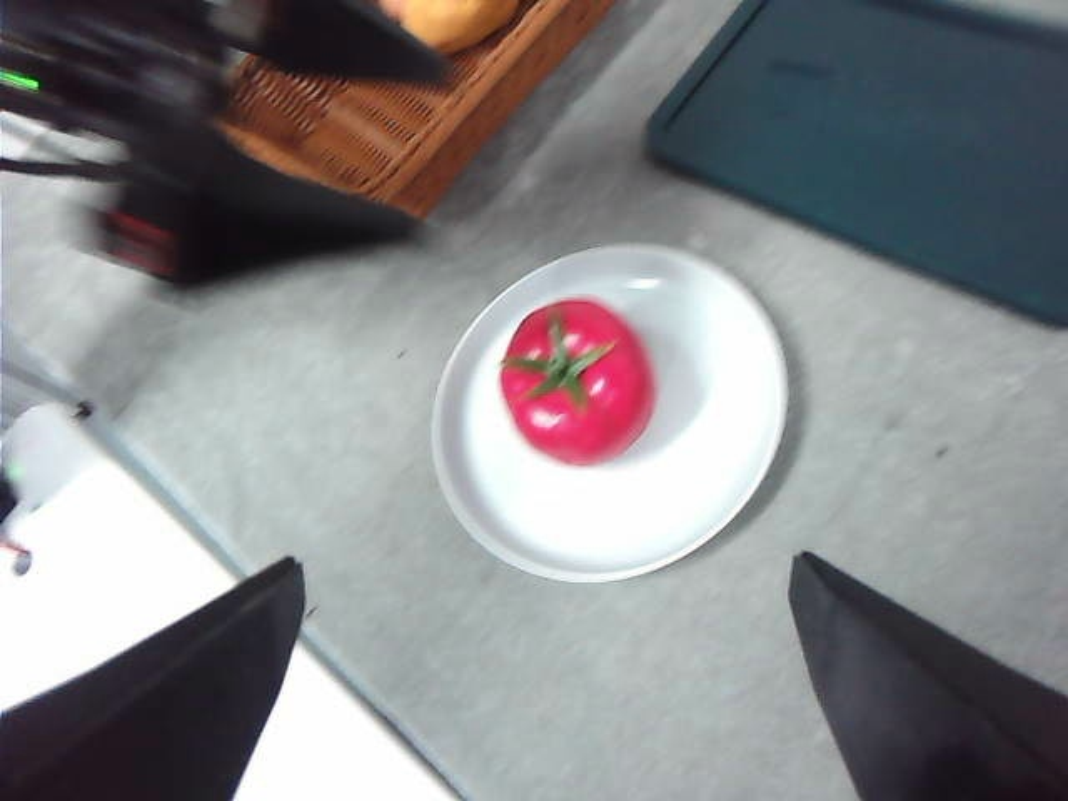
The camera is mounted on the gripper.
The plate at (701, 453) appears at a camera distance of 375 millimetres.
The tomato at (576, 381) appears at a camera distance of 343 millimetres.
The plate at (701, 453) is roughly 189 millimetres across.
